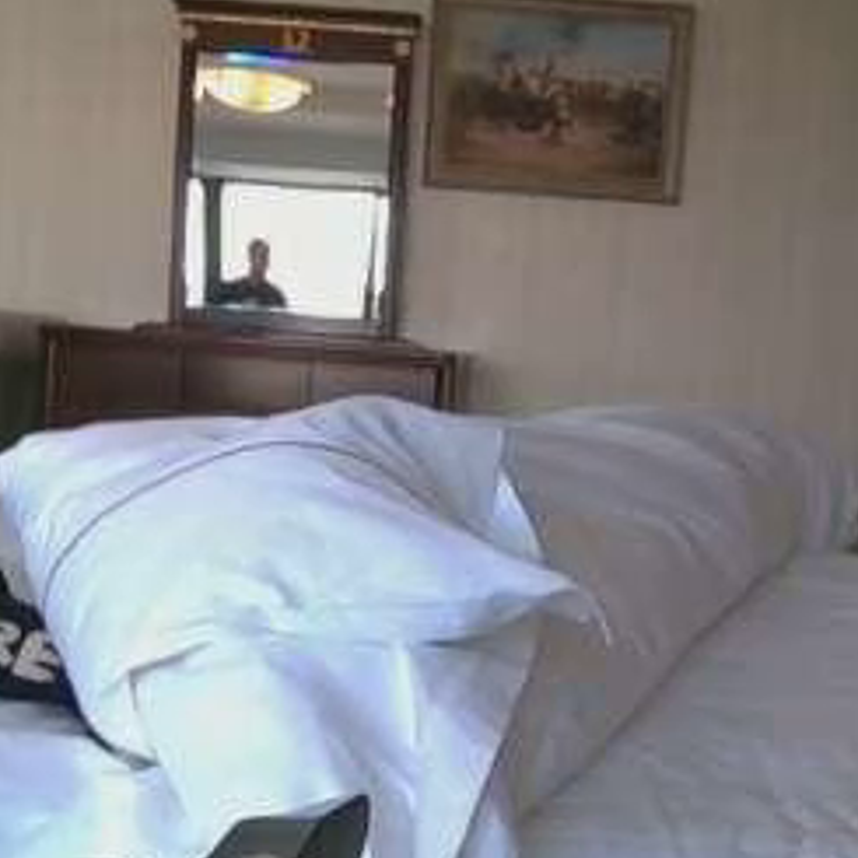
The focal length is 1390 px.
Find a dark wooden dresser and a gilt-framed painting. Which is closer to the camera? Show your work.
Dark wooden dresser: at (103, 372), depth ≈ 378.4 cm
Gilt-framed painting: at (555, 92), depth ≈ 417.9 cm
Compare the depths: 378.4 < 417.9
Closer: dark wooden dresser
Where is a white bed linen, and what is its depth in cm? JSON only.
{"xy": [803, 786], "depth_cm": 105.6}
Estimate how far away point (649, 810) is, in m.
0.960
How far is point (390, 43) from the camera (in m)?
4.109
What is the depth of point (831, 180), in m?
4.229
